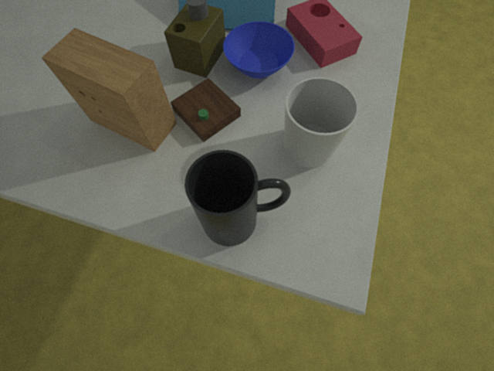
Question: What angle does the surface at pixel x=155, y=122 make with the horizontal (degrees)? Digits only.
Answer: 90

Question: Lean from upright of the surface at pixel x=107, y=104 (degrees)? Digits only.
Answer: 0

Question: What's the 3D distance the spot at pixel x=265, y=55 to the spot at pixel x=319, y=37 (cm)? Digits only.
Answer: 8.6

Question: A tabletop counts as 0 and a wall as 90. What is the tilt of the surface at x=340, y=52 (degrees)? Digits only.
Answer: 90

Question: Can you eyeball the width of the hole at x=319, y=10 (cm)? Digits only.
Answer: 3.4

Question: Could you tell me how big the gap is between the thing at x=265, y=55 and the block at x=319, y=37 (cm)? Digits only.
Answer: 3.2

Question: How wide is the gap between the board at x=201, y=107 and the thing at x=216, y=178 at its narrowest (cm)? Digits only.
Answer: 8.7

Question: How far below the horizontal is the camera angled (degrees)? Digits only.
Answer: 65

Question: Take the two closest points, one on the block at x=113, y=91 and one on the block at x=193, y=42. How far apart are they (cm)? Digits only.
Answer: 8.9

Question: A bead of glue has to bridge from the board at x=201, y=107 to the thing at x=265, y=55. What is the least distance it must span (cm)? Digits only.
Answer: 3.8

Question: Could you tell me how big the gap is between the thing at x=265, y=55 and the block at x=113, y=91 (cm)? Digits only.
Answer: 11.2

